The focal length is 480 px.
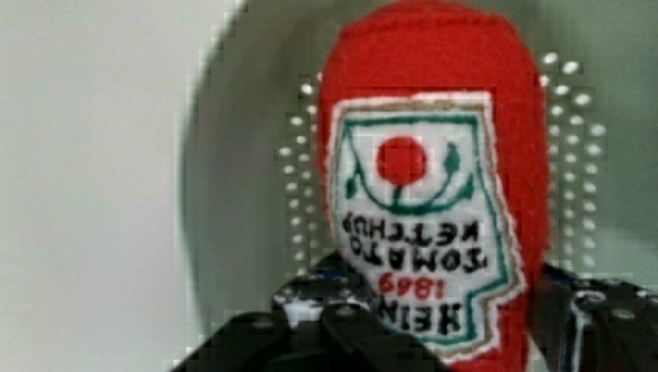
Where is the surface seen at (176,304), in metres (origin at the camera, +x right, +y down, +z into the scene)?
(-0.065, 0.050, 0.196)

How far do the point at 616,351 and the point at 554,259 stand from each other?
0.405 ft

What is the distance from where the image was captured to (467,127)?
0.416 ft

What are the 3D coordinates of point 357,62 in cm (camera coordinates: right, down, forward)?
(0.6, -3.3, 13.4)

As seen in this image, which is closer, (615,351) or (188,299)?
(615,351)

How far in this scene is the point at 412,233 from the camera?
0.13 m

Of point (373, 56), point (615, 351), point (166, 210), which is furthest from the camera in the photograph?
point (166, 210)

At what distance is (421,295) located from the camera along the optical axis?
0.14 metres

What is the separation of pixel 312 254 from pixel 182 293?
5.5cm

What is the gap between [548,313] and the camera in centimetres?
13.5

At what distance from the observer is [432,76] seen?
127 millimetres

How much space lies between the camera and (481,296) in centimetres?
13.8

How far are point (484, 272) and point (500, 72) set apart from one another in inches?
2.19

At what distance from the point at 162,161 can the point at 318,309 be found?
0.11m

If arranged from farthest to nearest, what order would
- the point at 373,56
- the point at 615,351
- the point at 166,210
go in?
1. the point at 166,210
2. the point at 373,56
3. the point at 615,351

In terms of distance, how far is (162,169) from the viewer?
193mm

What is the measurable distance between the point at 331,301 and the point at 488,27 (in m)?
0.08

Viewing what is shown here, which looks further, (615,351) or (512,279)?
(512,279)

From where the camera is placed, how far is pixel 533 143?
5.27 inches

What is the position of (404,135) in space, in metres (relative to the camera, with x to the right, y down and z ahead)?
(0.018, -0.012, 0.129)

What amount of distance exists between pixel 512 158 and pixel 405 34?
45 mm

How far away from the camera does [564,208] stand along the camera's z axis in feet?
0.67

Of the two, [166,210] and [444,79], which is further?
[166,210]
